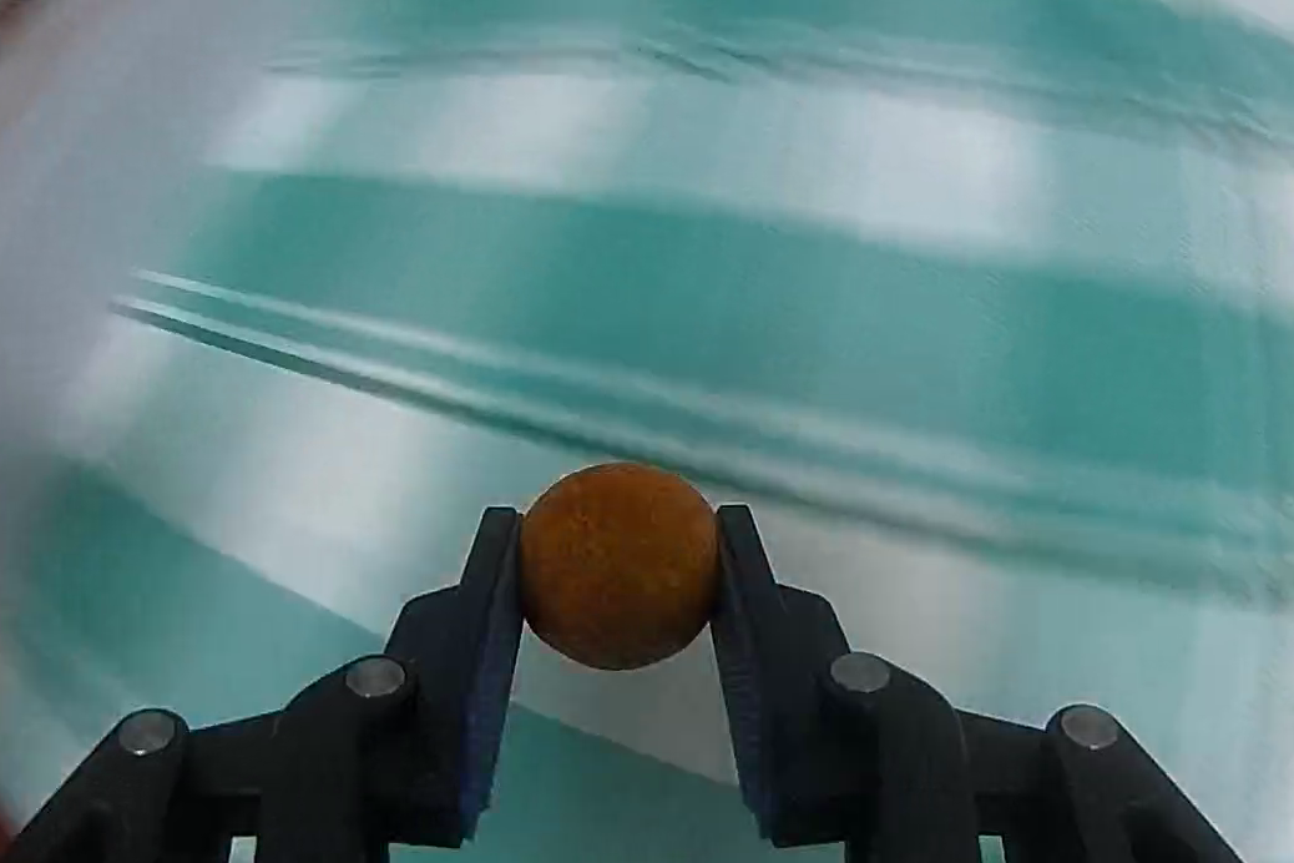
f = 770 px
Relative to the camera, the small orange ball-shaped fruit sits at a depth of 0.101 m.
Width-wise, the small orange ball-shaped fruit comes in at 0.028 m.
